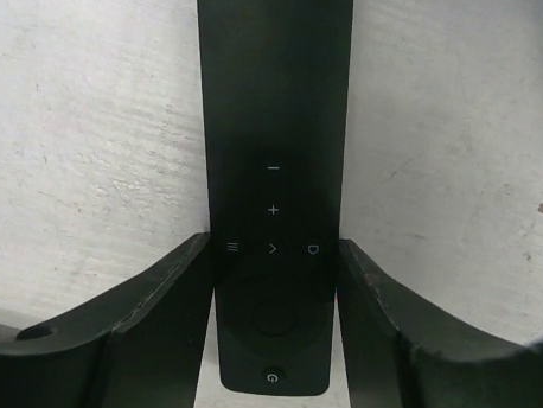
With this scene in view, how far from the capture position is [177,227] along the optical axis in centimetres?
15.4

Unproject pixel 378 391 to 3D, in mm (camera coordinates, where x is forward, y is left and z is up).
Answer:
(82, -19, -33)

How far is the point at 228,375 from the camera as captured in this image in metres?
0.16

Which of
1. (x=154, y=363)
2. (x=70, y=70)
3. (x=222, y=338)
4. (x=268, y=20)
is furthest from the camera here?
(x=222, y=338)

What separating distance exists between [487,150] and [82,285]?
0.463 ft

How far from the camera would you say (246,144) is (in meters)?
0.13

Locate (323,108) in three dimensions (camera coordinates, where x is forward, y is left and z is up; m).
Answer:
(0.121, -0.014, 0.025)

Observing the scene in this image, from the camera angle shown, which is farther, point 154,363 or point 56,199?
point 56,199

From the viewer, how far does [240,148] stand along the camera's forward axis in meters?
0.13

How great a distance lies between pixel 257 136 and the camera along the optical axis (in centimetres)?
12.6

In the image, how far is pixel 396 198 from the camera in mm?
143

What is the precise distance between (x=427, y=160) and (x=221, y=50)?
0.07 metres

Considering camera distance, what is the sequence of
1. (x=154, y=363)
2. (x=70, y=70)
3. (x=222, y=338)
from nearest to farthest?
(x=154, y=363)
(x=70, y=70)
(x=222, y=338)

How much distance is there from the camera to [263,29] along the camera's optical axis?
0.11 metres

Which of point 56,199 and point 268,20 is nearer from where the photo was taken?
point 268,20

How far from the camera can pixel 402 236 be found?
14.8 centimetres

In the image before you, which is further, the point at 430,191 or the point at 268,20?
the point at 430,191

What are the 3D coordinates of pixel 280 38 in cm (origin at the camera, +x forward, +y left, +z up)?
(11.4, -0.2, 4.1)

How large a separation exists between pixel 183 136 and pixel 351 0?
0.06 metres

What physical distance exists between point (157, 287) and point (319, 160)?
5.5 cm

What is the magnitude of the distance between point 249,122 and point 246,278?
4.9 centimetres

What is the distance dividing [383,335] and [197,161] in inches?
3.34

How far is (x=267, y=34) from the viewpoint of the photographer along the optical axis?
114 millimetres
